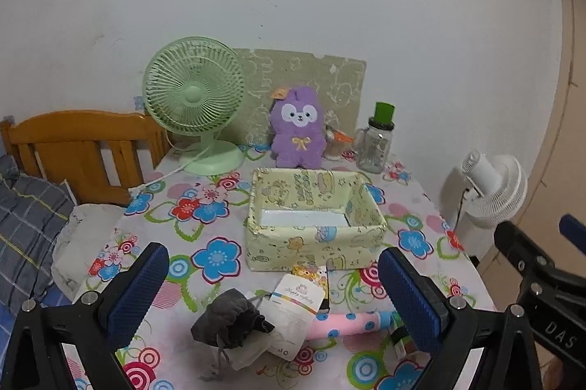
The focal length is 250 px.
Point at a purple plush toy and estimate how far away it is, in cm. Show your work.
Pixel: (298, 129)
Edges: (273, 130), (324, 126)
Size in pixels = sqrt((324 - 273)^2 + (130 - 126)^2) = 51 px
True size ≈ 13.5 cm
Distance = focal length * true size / size in pixels = 250 * 13.5 / 51 = 66.2 cm
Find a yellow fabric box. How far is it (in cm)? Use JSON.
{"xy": [312, 214], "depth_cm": 48.0}
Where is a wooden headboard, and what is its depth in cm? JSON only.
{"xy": [77, 149], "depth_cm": 72.6}
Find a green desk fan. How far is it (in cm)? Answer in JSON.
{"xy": [197, 107], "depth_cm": 47.8}
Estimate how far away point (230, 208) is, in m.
0.503
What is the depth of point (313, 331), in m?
0.271
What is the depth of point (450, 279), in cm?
34.4
